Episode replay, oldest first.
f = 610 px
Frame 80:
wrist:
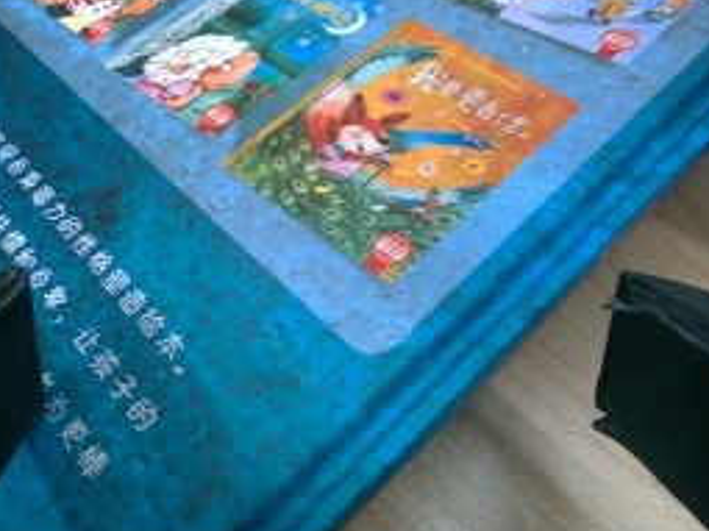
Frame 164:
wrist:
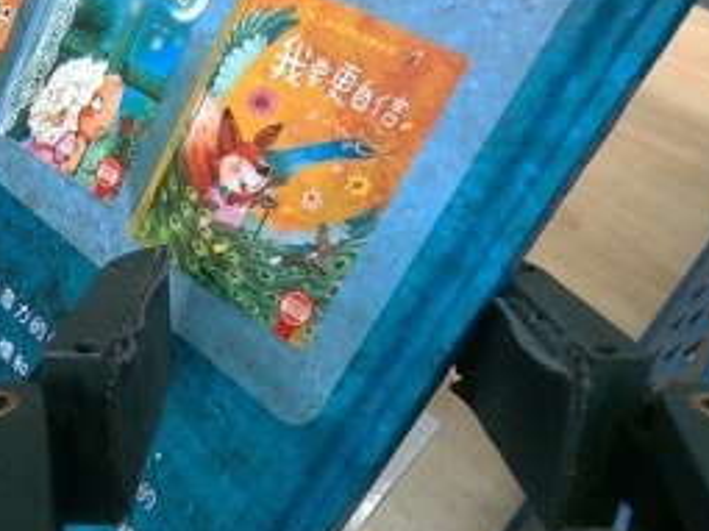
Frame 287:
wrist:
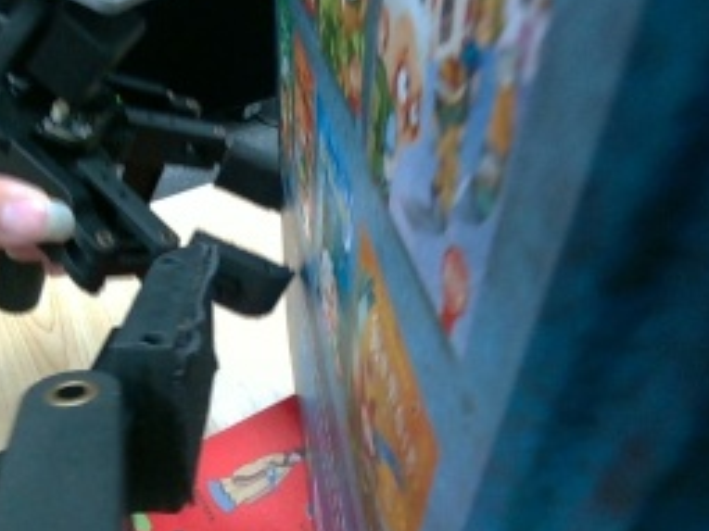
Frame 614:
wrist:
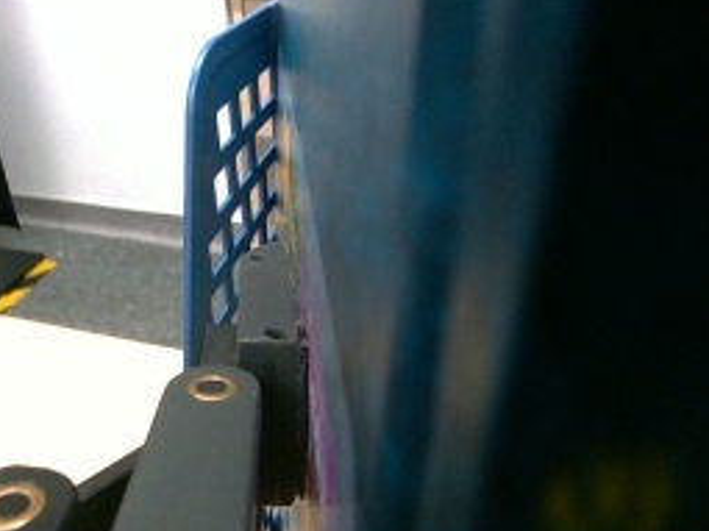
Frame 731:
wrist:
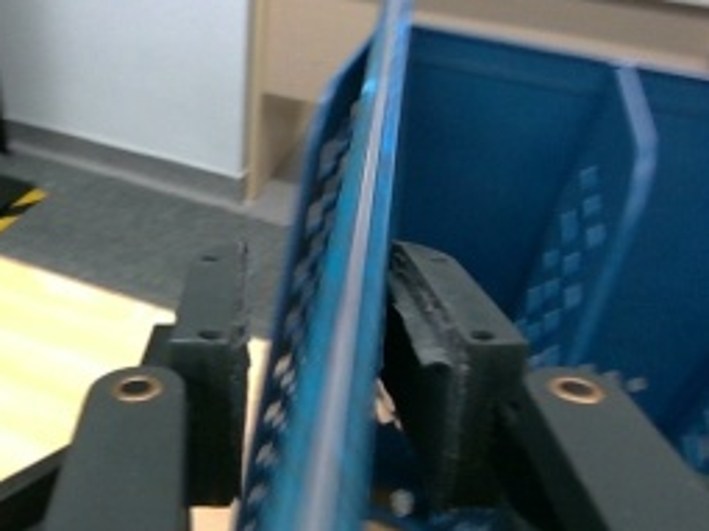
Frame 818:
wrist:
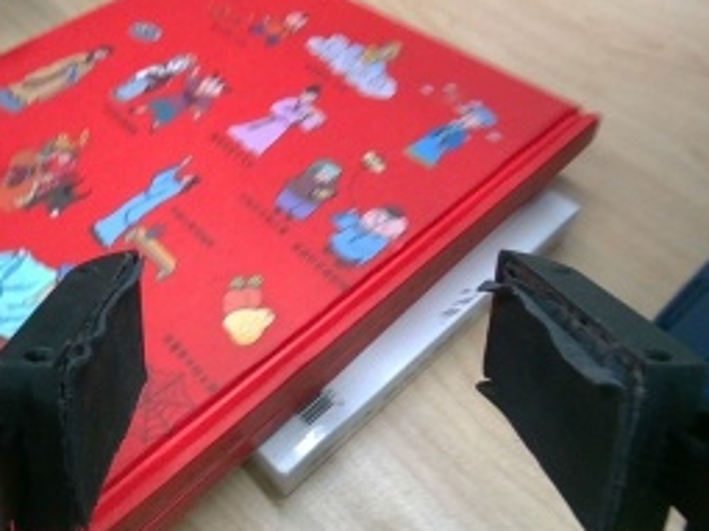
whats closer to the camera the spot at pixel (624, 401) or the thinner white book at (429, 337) The spot at pixel (624, 401)
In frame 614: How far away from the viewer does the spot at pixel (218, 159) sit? 17.6 centimeters
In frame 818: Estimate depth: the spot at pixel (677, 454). 7.3 centimeters
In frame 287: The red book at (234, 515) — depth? 25.0 centimeters
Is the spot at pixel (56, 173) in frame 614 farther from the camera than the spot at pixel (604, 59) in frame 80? Yes
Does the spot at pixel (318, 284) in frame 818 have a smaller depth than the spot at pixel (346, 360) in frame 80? No
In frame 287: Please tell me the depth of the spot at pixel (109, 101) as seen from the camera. 22.2 centimeters
